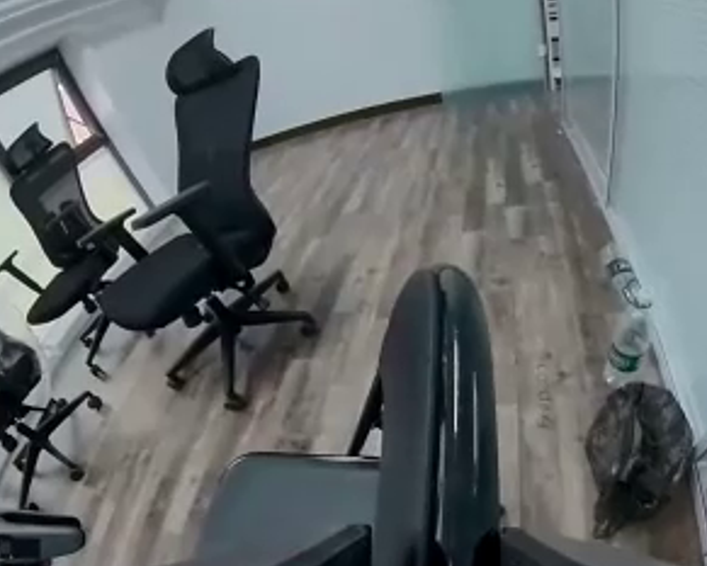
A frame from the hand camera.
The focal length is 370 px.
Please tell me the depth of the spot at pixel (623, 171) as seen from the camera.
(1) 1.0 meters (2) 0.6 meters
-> (1) 1.0 meters
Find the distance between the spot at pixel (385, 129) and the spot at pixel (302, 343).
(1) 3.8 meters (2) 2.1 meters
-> (2) 2.1 meters
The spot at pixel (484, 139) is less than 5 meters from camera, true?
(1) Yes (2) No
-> (1) Yes
